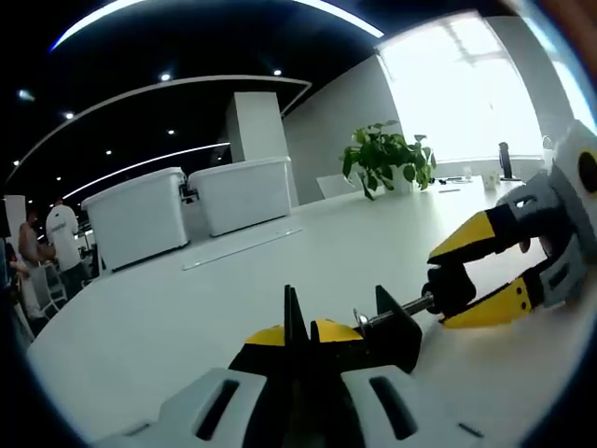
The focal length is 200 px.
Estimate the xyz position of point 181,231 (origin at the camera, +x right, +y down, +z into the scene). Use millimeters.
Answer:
(-435, 14, 592)

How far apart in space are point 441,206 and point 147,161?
5.429 meters

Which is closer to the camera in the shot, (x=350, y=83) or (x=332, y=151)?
(x=350, y=83)

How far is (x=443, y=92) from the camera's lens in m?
1.334

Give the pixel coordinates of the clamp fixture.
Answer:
(387, 334)

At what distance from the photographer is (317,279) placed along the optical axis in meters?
0.222

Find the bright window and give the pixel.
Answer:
(457,84)

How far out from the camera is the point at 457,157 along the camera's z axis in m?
1.504

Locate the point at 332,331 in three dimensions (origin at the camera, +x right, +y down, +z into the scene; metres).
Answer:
(0.013, 0.049, 0.083)

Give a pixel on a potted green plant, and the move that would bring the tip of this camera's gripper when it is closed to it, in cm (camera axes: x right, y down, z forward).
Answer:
[385, 157], offset (30.9, -31.7, 55.1)

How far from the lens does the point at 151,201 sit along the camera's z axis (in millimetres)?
499

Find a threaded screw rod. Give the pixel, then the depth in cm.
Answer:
(410, 306), 9.2 cm

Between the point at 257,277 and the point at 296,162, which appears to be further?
the point at 296,162

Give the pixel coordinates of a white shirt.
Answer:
[63, 233]

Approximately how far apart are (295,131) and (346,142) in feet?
4.689

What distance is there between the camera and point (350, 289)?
18.4 cm

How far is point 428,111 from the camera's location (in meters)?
1.590

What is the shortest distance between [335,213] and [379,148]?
0.311 m

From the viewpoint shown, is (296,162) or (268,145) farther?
(296,162)

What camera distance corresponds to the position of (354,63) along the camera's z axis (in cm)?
208.8

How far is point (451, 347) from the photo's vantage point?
3.05 inches

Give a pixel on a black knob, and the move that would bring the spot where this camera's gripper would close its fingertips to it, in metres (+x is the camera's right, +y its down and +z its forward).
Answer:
(451, 287), offset (0.085, -0.016, -0.040)

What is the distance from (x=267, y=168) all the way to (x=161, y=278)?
1.781 feet
